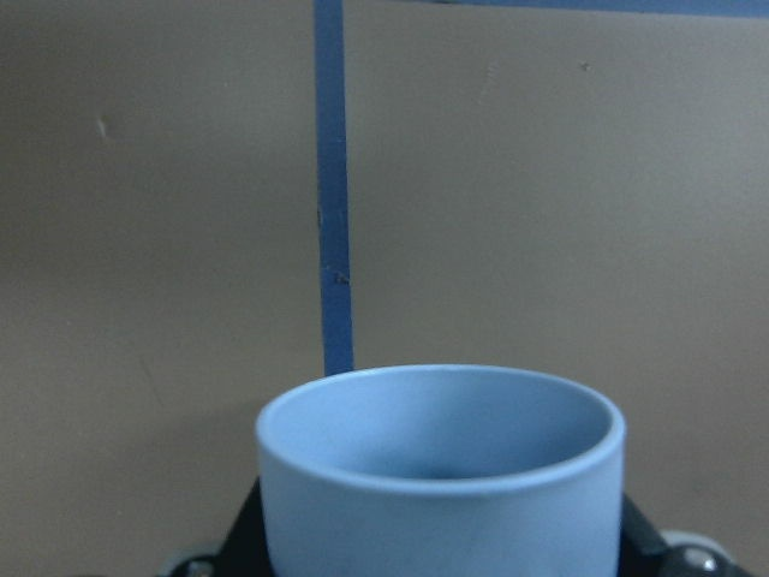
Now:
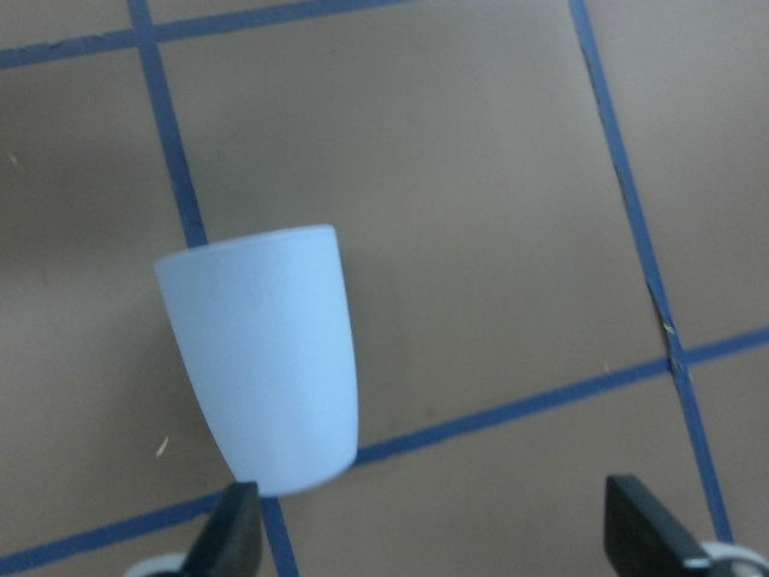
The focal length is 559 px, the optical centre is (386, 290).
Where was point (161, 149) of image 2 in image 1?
[315, 160]
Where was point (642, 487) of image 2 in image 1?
on the gripper
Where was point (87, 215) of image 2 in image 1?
[188, 236]
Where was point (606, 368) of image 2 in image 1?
out of view
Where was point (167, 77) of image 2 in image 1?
[347, 54]
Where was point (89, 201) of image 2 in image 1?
[196, 215]
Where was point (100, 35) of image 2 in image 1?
out of view
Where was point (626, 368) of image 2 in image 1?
out of view
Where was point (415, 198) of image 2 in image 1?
[654, 308]
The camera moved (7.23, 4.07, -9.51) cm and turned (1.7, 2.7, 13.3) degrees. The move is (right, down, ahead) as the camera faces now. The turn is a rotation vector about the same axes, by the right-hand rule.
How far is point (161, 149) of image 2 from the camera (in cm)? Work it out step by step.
Match in image 1: (315, 160)
Lens distortion: small
Without the rotation = (315, 160) rotated by (-1.7, -2.7, -13.3) degrees = (263, 199)
Parallax in x = 263 − 161 = 102 px
Pixels from centre = 263 − 386 = -123 px
Depth = (focal length × move right − pixels from centre × move ahead) ÷ parallax = (559 × 7.23 − (-123) × (-9.51)) ÷ 102 = (4041.57 − 1169.73) ÷ 102 = 2871.84 ÷ 102 = 28.2 cm
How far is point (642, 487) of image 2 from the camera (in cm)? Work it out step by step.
Match in image 1: it moves with the camera, so can't triangulate
Depth ≈ 13.6 cm
